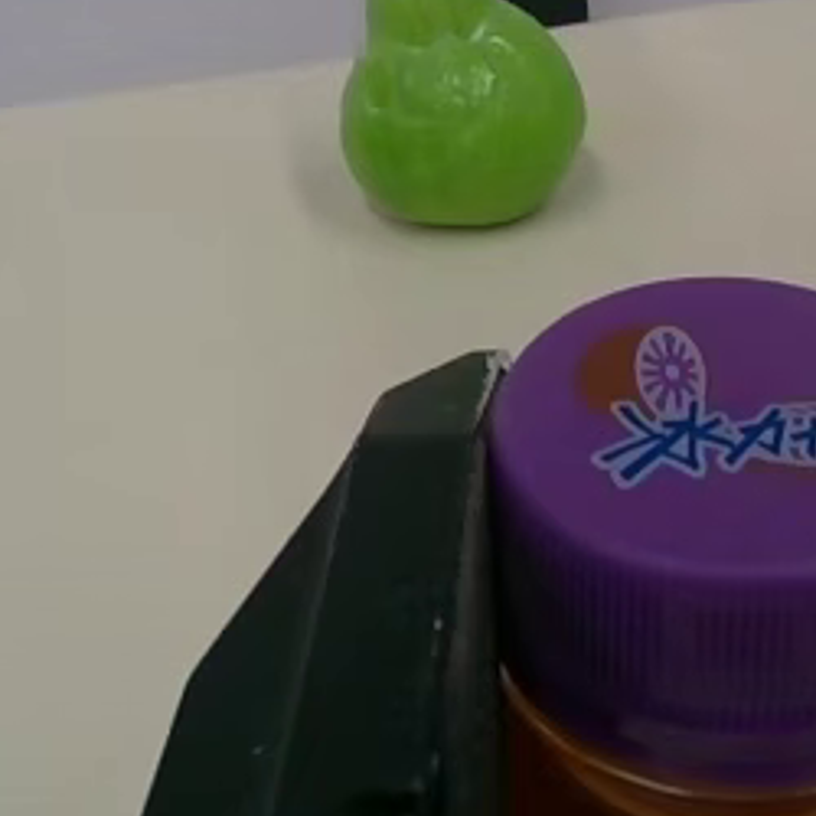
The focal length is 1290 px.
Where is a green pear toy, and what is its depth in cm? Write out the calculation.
Location: (461, 102)
Edge pixels: (357, 60), (583, 110)
Apparent span = √((583 − 357)² + (110 − 60)²) = 231 px
Real span ≈ 7.0 cm
Distance from the camera = focal length × real span ÷ apparent span = 1290 × 7.0 ÷ 231 = 39.1 cm
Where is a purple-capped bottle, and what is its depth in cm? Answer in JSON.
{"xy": [736, 461], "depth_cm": 7.5}
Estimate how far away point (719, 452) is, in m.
0.08
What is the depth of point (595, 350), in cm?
8.5
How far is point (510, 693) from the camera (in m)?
0.08
